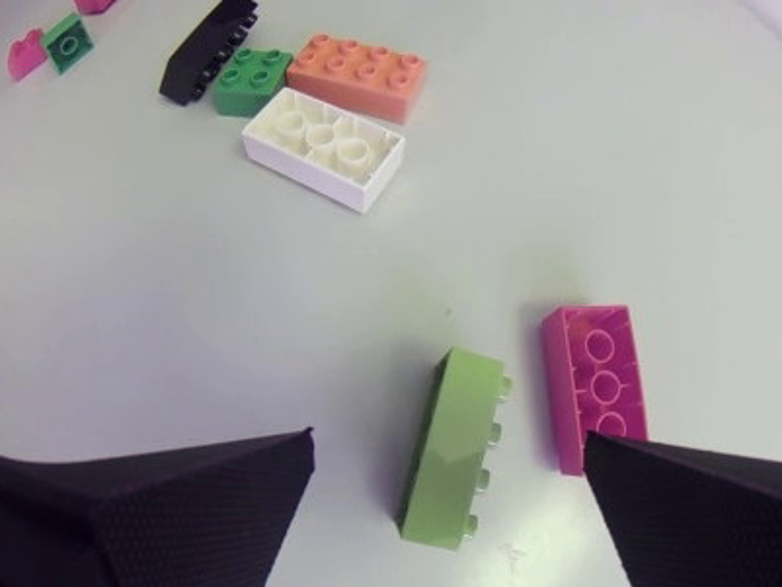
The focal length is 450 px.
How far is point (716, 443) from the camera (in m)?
0.186
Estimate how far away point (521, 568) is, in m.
0.155
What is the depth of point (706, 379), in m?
0.194
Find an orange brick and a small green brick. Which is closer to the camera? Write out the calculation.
Orange brick: at (365, 78), depth ≈ 17.6 cm
Small green brick: at (447, 478), depth ≈ 13.0 cm
Depths: 13.0 < 17.6
Answer: small green brick
